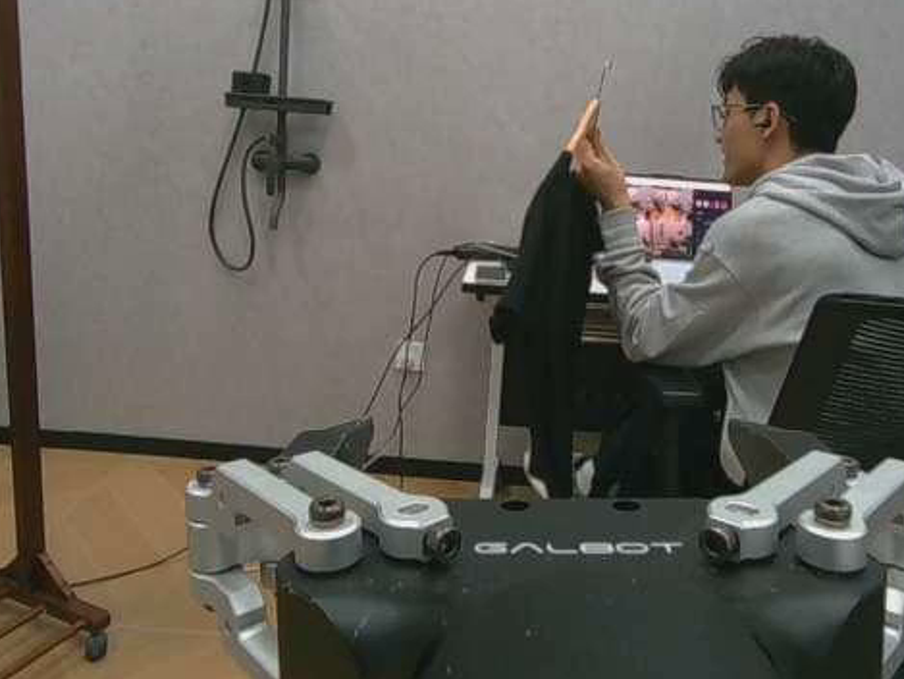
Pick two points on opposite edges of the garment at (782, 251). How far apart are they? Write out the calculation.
Real span ≈ 47.8 cm
Edges: (654, 361), (888, 162)
Span in the image = sqrt((888 - 654)^2 + (361 - 162)^2) = 307 px
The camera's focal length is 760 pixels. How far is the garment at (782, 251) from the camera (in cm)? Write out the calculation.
Distance from the camera = focal length * real span / span in the image = 760 * 47.8 / 307 = 118.3 cm
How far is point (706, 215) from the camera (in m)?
2.02
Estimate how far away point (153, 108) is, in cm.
219.5
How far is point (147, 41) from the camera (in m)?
2.16
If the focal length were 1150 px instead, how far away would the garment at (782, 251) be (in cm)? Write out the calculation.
Distance from the camera = focal length * real span / span in the image = 1150 * 47.8 / 307 = 179.1 cm
